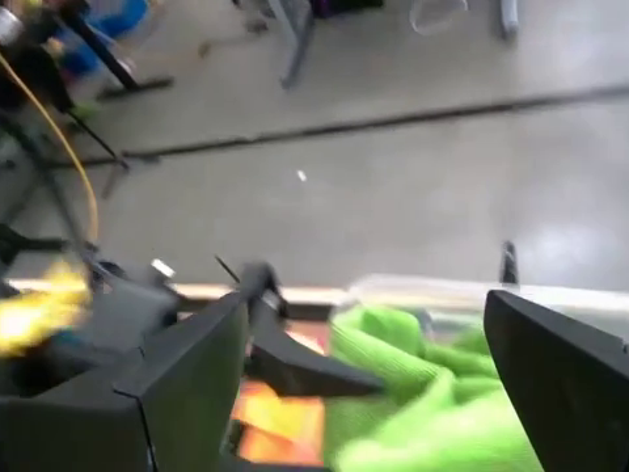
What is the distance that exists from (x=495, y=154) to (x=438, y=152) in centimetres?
23.0

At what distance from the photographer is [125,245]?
221.2 centimetres

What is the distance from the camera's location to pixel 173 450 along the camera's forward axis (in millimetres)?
68

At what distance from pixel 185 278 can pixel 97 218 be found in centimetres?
89.6

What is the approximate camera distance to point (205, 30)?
3373 millimetres

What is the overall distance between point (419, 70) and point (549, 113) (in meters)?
0.699

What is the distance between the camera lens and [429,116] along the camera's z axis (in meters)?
1.920

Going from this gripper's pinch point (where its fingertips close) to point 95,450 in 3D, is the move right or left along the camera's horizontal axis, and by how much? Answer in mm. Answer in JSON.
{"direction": "left", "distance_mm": 40}

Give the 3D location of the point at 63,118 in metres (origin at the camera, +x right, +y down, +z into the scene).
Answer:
(-1.764, -0.826, 3.054)

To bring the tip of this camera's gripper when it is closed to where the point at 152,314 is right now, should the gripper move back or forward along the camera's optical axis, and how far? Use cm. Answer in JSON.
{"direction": "forward", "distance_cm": 9.7}

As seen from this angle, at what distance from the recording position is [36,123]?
285.3 centimetres

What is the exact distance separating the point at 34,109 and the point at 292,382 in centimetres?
327.9

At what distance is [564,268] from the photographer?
1305 millimetres

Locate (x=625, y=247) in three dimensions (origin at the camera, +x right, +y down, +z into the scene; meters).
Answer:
(0.964, 0.035, 1.268)

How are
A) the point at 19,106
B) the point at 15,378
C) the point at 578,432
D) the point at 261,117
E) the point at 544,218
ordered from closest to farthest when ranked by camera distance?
the point at 578,432 < the point at 15,378 < the point at 544,218 < the point at 261,117 < the point at 19,106

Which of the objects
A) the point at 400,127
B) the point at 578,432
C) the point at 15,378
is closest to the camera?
the point at 578,432

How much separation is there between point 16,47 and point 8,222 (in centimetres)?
104.3

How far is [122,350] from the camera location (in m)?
0.192

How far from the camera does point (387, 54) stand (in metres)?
2.291

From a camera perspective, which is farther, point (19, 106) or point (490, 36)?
point (19, 106)

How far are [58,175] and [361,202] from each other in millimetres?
2245

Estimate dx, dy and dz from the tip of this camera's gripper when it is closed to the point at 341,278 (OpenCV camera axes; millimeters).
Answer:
(88, 141, 1490)

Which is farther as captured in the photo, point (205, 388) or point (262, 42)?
point (262, 42)

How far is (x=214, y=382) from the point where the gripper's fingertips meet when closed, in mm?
44

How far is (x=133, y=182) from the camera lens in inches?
99.28

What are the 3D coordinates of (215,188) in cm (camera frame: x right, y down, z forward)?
(-50.1, -24.3, 219.3)
